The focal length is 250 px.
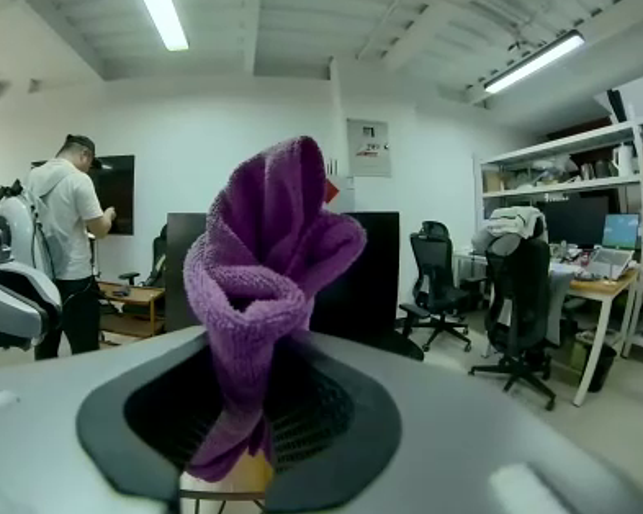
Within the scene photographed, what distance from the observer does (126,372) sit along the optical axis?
0.06 metres

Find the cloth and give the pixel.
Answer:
(260, 254)

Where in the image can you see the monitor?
(367, 270)

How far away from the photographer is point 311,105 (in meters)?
2.26

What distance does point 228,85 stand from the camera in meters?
1.95

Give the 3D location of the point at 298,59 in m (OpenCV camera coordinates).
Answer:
(-0.127, -2.026, 2.089)

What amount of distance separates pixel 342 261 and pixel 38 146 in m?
3.33

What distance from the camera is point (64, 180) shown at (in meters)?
0.64

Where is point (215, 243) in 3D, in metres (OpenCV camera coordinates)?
(-0.039, -0.004, 0.087)

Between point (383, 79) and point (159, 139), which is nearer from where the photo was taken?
point (159, 139)

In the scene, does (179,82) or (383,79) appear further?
(383,79)

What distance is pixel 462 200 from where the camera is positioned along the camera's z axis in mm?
2948

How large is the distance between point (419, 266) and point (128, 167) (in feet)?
8.84

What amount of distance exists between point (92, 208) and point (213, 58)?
2.09 m

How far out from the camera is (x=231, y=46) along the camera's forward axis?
1.69 meters

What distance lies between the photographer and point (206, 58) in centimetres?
178.1

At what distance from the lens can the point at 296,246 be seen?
0.315ft

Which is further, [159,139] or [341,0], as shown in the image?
[159,139]

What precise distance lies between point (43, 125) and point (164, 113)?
1498 mm
